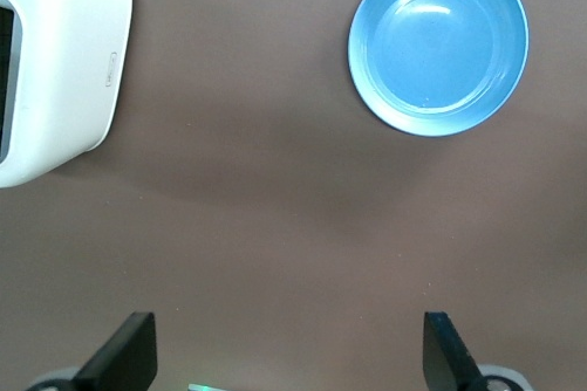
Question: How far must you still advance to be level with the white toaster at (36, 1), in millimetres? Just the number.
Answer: 202

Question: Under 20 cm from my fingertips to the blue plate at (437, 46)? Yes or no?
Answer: No

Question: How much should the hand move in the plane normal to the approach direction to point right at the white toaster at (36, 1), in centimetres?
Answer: 21.2 left, then 16.1 up

